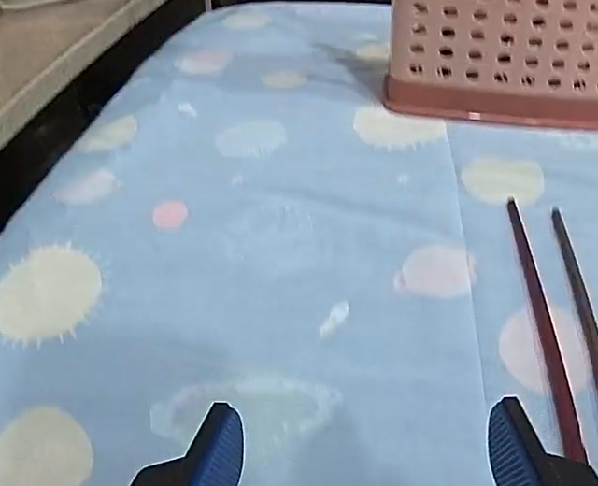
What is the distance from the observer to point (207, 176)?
33.4 centimetres

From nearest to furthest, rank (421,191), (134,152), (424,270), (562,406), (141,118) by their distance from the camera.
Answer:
1. (562,406)
2. (424,270)
3. (421,191)
4. (134,152)
5. (141,118)

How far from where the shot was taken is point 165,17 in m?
0.57

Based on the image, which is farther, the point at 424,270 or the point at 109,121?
the point at 109,121

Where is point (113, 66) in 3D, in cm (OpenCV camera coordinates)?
(-16.8, -15.7, 48.0)

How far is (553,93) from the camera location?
353 millimetres

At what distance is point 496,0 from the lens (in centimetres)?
31.7

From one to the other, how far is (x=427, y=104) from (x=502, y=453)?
1.014 feet

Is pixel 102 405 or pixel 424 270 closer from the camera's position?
pixel 102 405

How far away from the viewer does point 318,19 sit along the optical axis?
520mm

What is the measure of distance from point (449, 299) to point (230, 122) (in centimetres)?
20.0

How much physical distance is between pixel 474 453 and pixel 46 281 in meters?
0.22

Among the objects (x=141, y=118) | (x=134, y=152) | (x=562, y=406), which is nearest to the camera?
(x=562, y=406)

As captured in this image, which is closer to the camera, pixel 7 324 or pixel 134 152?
pixel 7 324

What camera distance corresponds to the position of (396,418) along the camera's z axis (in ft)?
0.70

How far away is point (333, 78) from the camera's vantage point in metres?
0.42

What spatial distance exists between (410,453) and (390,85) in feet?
0.86

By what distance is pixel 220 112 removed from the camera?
1.273 ft

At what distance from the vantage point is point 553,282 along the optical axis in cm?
25.8

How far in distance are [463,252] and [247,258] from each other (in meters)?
0.11

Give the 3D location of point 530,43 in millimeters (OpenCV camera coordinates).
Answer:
(147, -131, 335)

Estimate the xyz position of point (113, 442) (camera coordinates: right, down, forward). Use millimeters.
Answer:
(-75, 77, 210)

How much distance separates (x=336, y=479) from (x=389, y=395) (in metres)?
0.04
